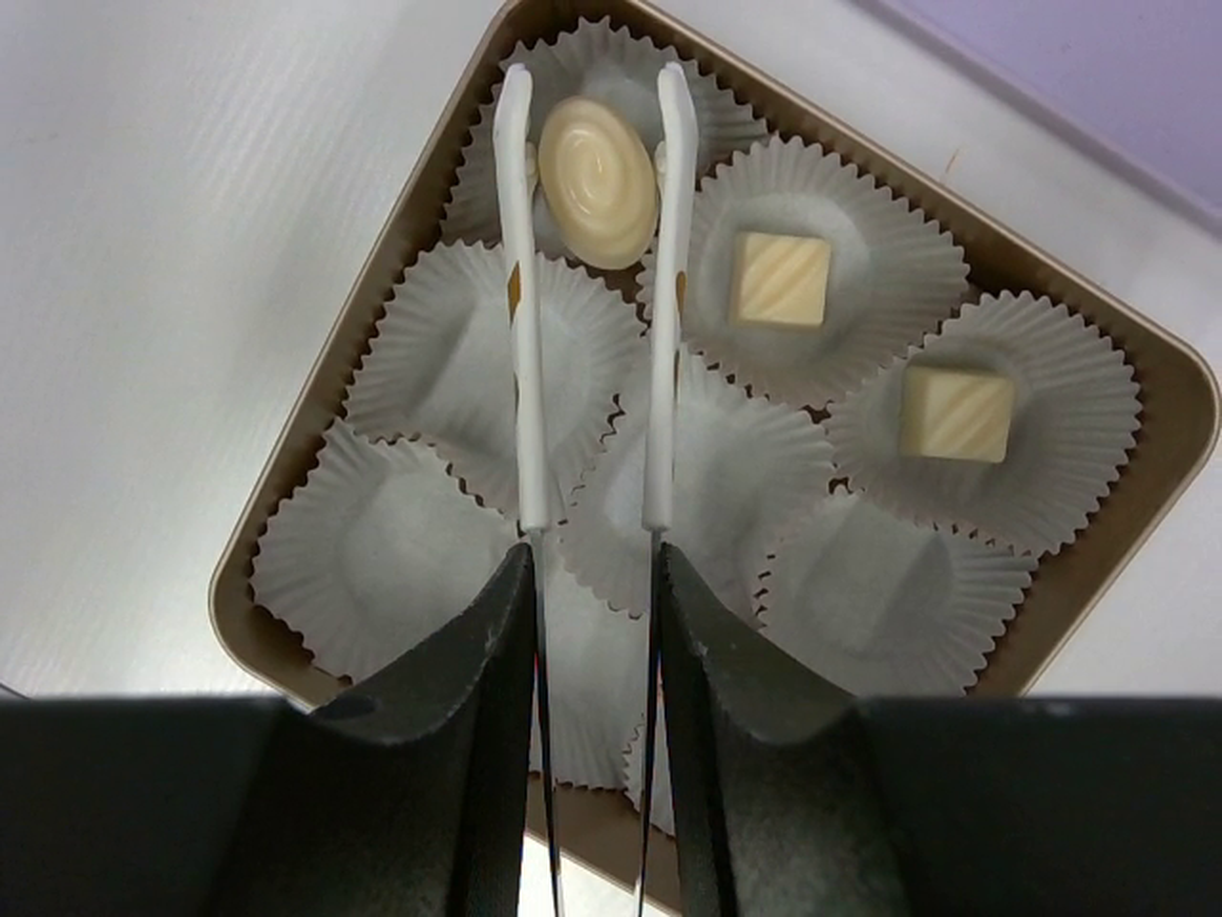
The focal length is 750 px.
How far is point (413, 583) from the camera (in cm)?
23.7
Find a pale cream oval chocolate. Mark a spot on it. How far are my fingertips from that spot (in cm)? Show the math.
Where the fingertips would meet: at (598, 565), depth ≈ 14.9 cm
Pale cream oval chocolate: at (596, 167), depth ≈ 15.4 cm
Ahead = object depth − fingertip depth = 15.4 − 14.9 = 0.5 cm
Right of the fingertips ≈ 0.0 cm
Down from the fingertips ≈ -8.2 cm
Straight-line distance = √(ahead² + right² + down²) = √(0.5² + 0.0² + (-8.2)²) = 8.2 cm
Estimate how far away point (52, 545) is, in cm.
25.0
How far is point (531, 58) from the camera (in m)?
0.170
